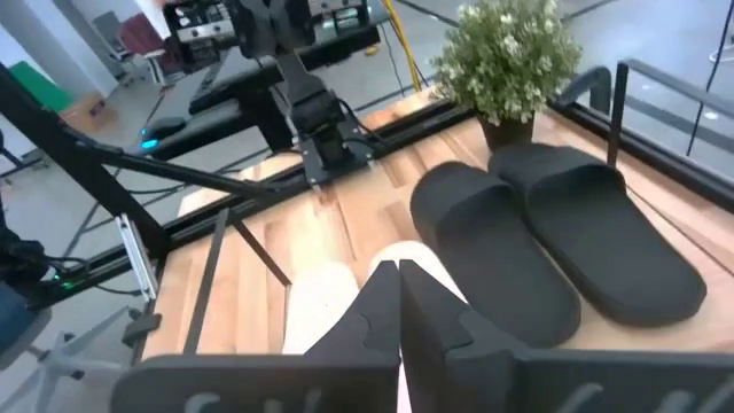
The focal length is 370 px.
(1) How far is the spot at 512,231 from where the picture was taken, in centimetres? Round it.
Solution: Roughly 37 centimetres from the viewpoint.
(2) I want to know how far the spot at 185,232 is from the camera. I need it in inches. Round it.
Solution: 27 inches, roughly.
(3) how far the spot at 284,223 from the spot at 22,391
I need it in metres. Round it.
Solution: Somewhere around 1.95 metres.
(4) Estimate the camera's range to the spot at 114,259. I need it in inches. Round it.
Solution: Around 28 inches.
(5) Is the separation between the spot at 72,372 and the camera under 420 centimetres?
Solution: Yes.
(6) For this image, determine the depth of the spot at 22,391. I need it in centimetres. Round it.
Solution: Estimated at 169 centimetres.
